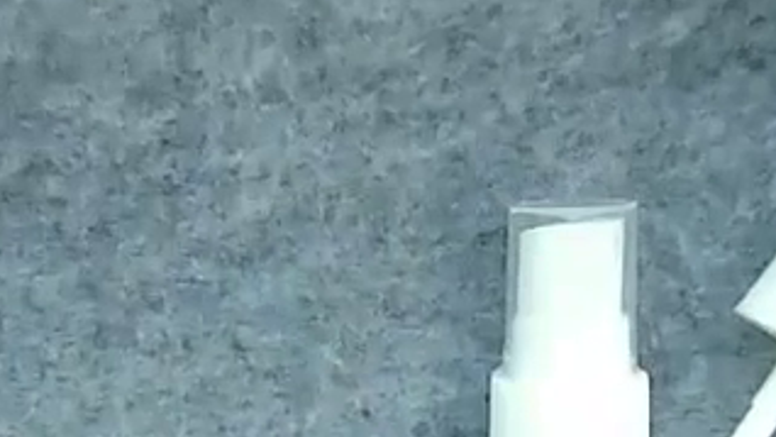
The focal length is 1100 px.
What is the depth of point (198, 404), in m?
0.177
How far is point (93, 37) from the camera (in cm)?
16.4
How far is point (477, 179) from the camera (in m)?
0.163
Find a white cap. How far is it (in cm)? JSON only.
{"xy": [569, 389], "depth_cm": 15.2}
